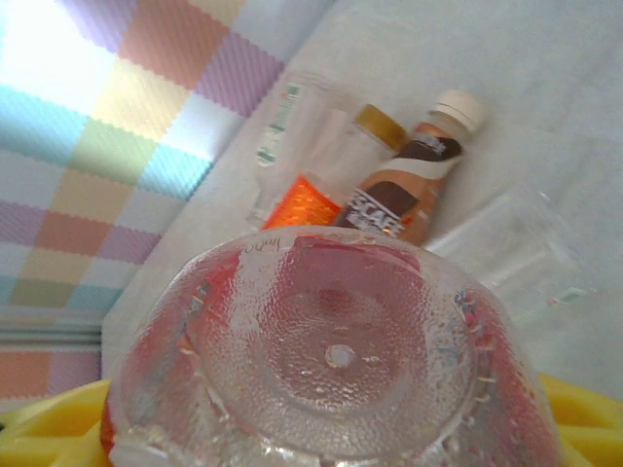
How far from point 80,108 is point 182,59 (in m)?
0.131

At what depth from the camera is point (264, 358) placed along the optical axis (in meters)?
0.067

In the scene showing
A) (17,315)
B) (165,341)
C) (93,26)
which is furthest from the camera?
(17,315)

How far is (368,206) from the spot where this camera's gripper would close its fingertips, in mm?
167

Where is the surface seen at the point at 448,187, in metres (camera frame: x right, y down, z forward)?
(0.100, -0.034, 0.270)

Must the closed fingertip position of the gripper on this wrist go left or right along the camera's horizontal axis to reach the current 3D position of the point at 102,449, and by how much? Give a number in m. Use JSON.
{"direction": "left", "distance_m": 0.032}

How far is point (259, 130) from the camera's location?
47.3cm

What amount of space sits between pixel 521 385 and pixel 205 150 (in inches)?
20.51

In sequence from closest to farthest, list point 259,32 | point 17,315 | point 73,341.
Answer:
point 259,32 → point 17,315 → point 73,341

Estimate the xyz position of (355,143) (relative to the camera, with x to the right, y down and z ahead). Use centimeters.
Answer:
(3.7, -6.9, 29.0)

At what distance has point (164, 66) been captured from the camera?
42.7 cm

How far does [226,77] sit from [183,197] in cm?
20.7

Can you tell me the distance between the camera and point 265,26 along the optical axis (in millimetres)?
423

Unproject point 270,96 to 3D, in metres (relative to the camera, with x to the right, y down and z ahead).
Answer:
(-0.045, -0.171, 0.472)

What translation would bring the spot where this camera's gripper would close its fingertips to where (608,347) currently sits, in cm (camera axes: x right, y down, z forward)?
(14.8, 2.1, 9.5)

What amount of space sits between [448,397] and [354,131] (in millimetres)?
253

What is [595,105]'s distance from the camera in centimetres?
21.3

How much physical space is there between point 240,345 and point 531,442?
47 millimetres

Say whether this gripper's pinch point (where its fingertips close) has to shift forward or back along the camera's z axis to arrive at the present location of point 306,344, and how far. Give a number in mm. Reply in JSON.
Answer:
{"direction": "back", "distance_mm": 23}

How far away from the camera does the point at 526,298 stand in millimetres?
189

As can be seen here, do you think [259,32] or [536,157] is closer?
[536,157]

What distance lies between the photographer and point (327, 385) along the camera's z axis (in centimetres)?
6.5

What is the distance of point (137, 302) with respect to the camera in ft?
2.158

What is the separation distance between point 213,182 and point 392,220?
0.353m

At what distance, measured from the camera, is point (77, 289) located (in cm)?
68.9

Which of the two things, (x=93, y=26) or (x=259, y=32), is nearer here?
(x=93, y=26)

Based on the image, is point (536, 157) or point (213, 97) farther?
point (213, 97)
